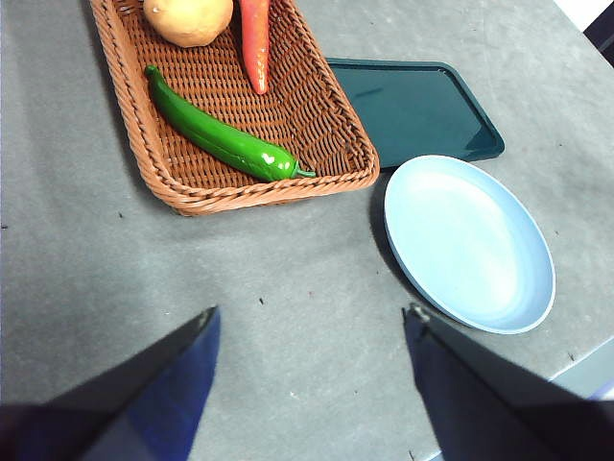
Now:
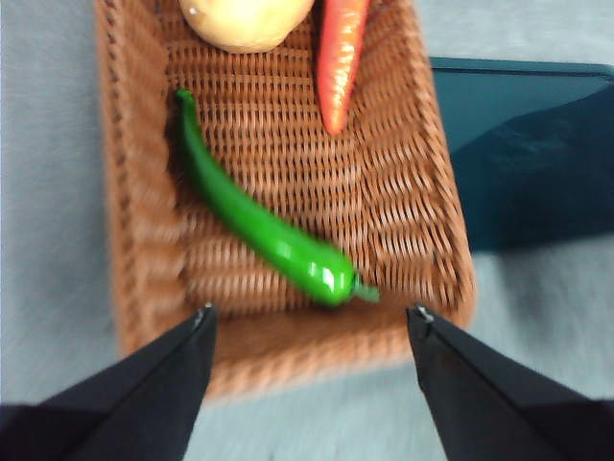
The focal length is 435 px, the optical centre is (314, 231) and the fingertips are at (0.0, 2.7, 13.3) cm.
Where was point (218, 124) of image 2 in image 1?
[179, 90]
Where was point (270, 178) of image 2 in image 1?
[222, 120]
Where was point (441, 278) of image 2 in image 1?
[354, 155]
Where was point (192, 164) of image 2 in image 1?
[167, 105]
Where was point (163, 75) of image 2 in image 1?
[136, 60]
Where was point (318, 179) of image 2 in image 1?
[257, 121]
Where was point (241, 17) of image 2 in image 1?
[187, 12]
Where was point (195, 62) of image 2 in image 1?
[156, 56]
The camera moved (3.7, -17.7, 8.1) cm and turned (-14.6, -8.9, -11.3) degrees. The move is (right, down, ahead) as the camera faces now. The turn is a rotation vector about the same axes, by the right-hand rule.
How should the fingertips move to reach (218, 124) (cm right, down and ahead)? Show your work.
Same point in image 1: (179, 90)
Lens distortion: small
Corrected for the turn = (179, 90) rotated by (14.6, 8.9, 11.3) degrees = (282, -60)
Disparity in y = -60 - 124 = -184 px
Pixels from centre = -60 - 231 = -291 px
Depth = (focal length * move down - pixels from centre * move ahead) / disparity = (435 * (-17.7) - (-291) * 8.1) / (-184) = (-7699.5 - (-2357.1)) / (-184) = -5342.4 / (-184) = 29.0 cm
Right of the camera = (x - centre x) * depth / focal length = (218 - 314) * 29.0 / 435 = -6.4 cm
Down from the camera = (y - centre y) * depth / focal length = (124 - 231) * 29.0 / 435 = -7.1 cm
From the fingertips = (right, down, depth) - fingertips = (-6.4, -7.1, 29.0) - (0.0, 2.7, 13.3) = (-6.4, -9.8, 15.7) cm
Is that point where the fingertips would close? no
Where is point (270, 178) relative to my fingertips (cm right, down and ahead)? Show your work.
Same point in image 1: (222, 120)
Lens distortion: small
Corrected for the turn = (222, 120) rotated by (14.6, 8.9, 11.3) degrees = (322, -17)
Disparity in y = -17 - 178 = -195 px
Pixels from centre = -17 - 231 = -248 px
Depth = (focal length * move down - pixels from centre * move ahead) / disparity = (435 * (-17.7) - (-248) * 8.1) / (-195) = (-7699.5 - (-2008.8)) / (-195) = -5690.7 / (-195) = 29.2 cm
Right of the camera = (x - centre x) * depth / focal length = (270 - 314) * 29.2 / 435 = -3.0 cm
Down from the camera = (y - centre y) * depth / focal length = (178 - 231) * 29.2 / 435 = -3.6 cm
From the fingertips = (right, down, depth) - fingertips = (-3.0, -3.6, 29.2) - (0.0, 2.7, 13.3) = (-3.0, -6.3, 15.9) cm
Is that point where the fingertips would close? no
